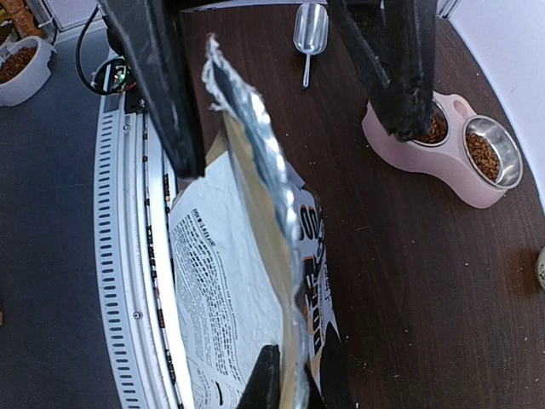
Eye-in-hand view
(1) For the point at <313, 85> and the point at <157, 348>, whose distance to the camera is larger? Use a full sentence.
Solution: Of the point at <313, 85> and the point at <157, 348>, the camera is farther from the point at <313, 85>.
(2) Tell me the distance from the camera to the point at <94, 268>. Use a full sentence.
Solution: Seen from the camera, the point at <94, 268> lies at a depth of 333 mm.
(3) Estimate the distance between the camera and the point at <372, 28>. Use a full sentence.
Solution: The point at <372, 28> appears at a camera distance of 83 mm.
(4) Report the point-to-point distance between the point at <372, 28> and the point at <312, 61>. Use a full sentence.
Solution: In the real scene, the point at <372, 28> and the point at <312, 61> are separated by 434 mm, point to point.
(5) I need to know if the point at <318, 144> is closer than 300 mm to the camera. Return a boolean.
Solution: False
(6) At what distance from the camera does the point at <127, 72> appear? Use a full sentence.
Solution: The camera is separated from the point at <127, 72> by 422 mm.
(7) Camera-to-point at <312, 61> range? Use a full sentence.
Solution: The z-distance from the camera to the point at <312, 61> is 471 mm.
